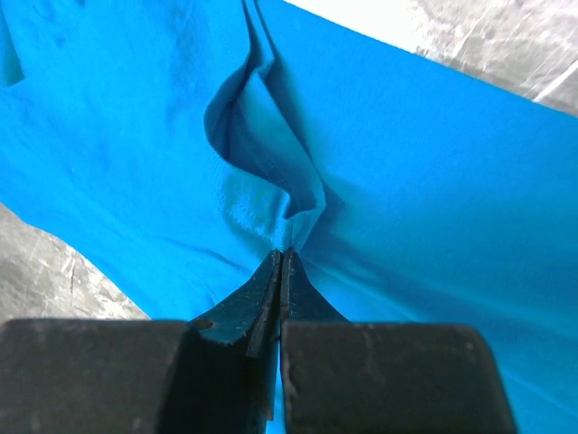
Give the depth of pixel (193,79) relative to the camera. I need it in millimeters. 167 millimeters
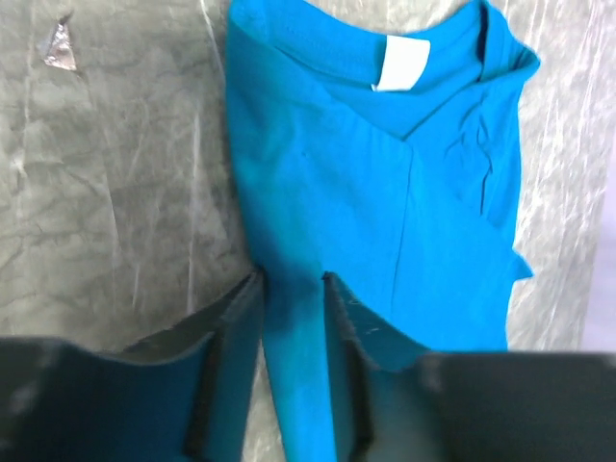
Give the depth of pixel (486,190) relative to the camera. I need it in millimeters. 250 millimeters
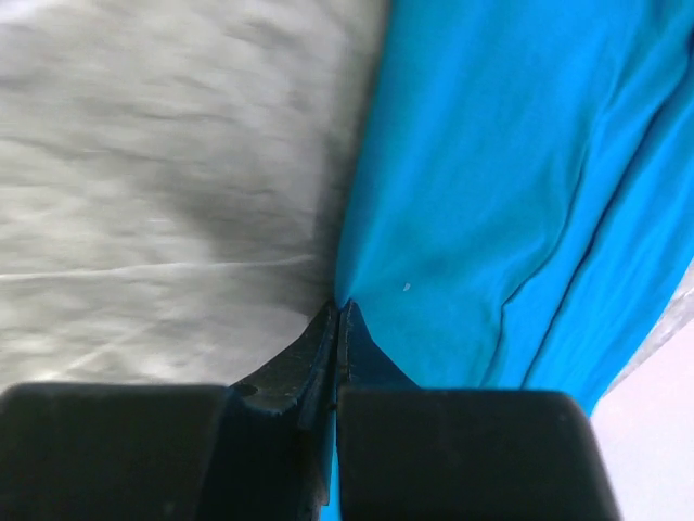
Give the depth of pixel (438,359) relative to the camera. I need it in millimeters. 195 millimeters
